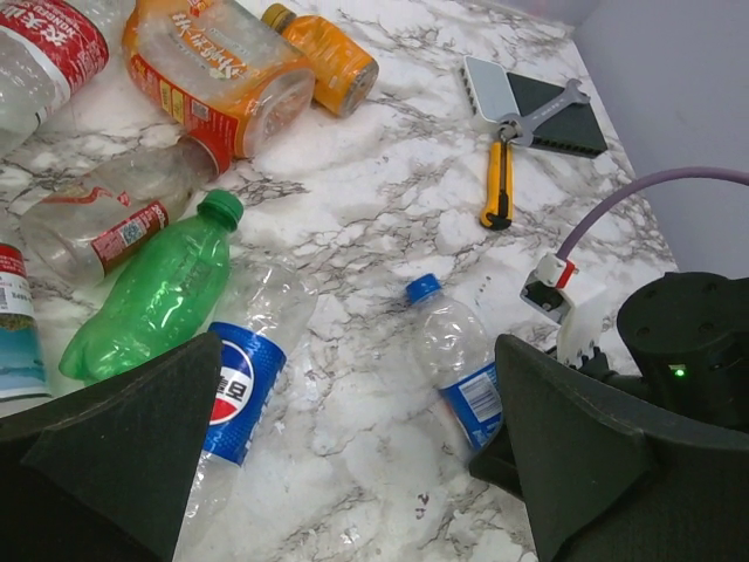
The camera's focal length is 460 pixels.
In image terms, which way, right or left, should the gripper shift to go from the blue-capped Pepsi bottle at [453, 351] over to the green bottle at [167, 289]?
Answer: Left
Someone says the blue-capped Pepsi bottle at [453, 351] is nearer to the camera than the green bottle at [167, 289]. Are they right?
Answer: No
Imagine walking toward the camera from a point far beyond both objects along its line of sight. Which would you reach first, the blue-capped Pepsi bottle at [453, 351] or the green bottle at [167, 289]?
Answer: The blue-capped Pepsi bottle
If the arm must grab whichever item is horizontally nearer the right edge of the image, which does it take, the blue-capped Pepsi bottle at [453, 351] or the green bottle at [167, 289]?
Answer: The blue-capped Pepsi bottle
